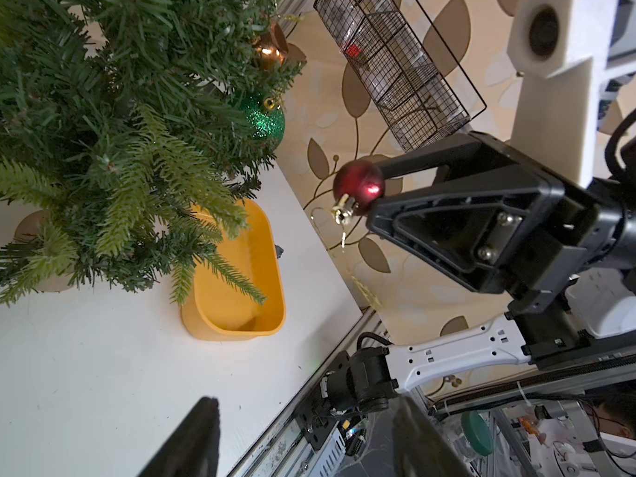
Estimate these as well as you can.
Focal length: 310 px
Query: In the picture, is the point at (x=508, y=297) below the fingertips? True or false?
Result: False.
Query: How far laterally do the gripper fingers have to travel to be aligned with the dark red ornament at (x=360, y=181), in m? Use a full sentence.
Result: The sideways correction needed to align the end effector with the dark red ornament at (x=360, y=181) is 0.026 metres right.
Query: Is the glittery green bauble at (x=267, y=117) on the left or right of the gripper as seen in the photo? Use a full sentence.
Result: With respect to the fingers, the glittery green bauble at (x=267, y=117) is located on the left.
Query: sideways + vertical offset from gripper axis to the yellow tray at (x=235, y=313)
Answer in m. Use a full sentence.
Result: The sideways and vertical offset from the gripper's axis to the yellow tray at (x=235, y=313) is 0.120 metres left and 0.254 metres down.
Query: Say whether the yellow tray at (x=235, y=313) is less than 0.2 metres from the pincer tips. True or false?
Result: false
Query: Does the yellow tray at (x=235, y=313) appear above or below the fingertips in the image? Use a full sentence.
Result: In the image, the yellow tray at (x=235, y=313) is above the fingertips.
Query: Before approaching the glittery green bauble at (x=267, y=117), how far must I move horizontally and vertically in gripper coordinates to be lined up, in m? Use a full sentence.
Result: The alignment correction needed for the glittery green bauble at (x=267, y=117) in the end effector's frame is 0.033 metres left and 0.055 metres up.
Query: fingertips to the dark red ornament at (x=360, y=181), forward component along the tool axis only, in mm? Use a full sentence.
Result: To be level with the dark red ornament at (x=360, y=181), the gripper must still advance 90 millimetres.
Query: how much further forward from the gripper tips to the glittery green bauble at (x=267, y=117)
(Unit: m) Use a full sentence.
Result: Only counting the approach direction, the glittery green bauble at (x=267, y=117) is forward of the fingertip plane by 0.203 metres.
